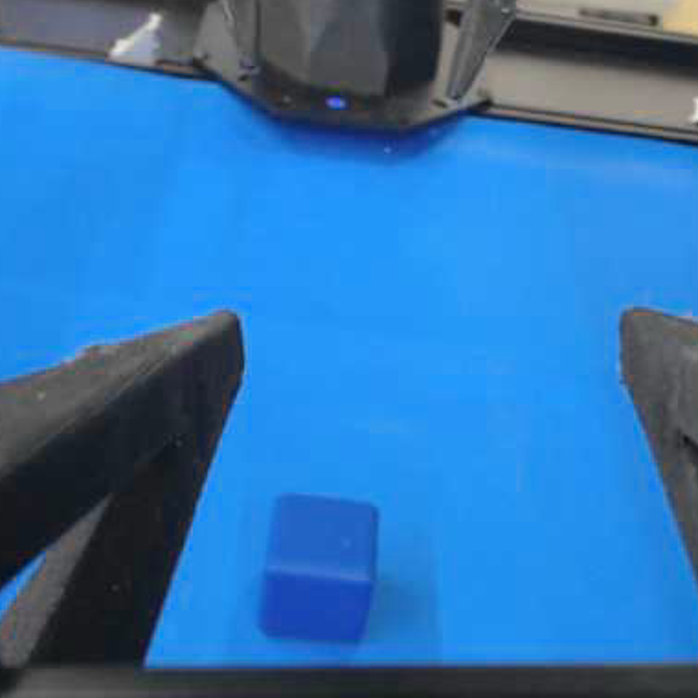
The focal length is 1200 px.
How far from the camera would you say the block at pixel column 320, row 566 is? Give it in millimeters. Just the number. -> 408
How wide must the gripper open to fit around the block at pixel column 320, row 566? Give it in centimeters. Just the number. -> 3.8
